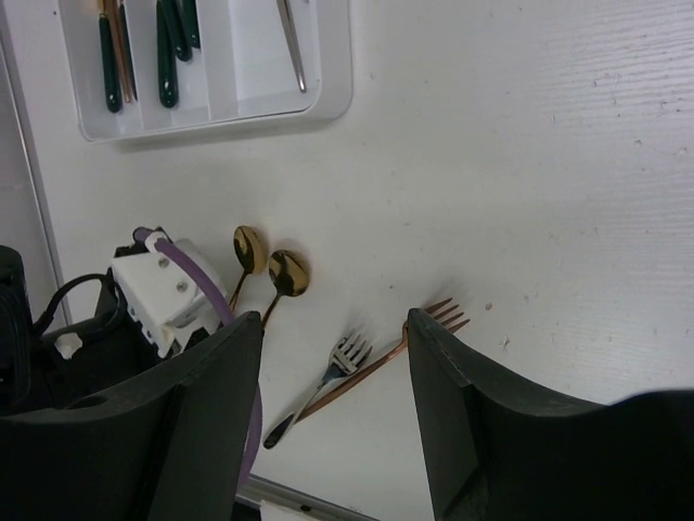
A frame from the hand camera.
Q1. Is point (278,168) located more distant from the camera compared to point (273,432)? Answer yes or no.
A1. no

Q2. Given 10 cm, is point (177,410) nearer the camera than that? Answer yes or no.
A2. yes

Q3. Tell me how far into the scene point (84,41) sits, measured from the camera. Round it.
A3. 39 cm

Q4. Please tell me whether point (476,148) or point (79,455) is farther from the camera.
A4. point (476,148)

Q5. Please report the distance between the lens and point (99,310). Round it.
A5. 31 cm

